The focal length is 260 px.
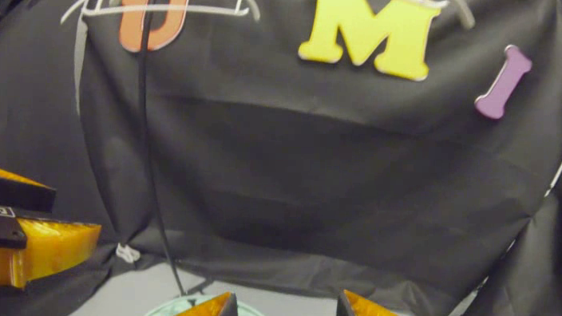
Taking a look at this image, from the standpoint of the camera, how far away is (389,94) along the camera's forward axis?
65.5cm

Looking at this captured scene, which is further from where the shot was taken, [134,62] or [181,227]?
[181,227]

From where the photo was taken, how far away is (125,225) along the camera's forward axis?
1051 millimetres

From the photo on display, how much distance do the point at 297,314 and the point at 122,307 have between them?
883mm

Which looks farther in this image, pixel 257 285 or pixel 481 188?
pixel 257 285

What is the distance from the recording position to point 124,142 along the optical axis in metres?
0.841

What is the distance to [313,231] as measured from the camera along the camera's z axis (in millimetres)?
902

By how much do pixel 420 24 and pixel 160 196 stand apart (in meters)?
1.130

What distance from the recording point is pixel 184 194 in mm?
929

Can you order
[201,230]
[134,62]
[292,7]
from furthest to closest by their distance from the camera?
[201,230] → [134,62] → [292,7]

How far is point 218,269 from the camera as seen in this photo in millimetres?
1044

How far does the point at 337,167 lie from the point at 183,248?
815mm

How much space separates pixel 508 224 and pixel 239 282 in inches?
49.24

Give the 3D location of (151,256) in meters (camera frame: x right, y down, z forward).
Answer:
(-0.713, 0.572, 1.155)

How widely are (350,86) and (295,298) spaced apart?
0.987 meters

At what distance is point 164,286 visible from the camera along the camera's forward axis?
103.7 cm

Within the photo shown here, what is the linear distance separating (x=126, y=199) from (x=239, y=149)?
0.621 meters

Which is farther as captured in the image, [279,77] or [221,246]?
[221,246]

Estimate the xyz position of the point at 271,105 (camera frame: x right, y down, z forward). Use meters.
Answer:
(-0.029, -0.174, 0.732)

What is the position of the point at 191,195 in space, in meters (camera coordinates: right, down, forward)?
(-0.341, 0.155, 0.923)

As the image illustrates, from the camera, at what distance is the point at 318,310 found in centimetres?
91.0

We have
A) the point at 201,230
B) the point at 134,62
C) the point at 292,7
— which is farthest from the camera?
the point at 201,230

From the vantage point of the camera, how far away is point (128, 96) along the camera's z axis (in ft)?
2.429
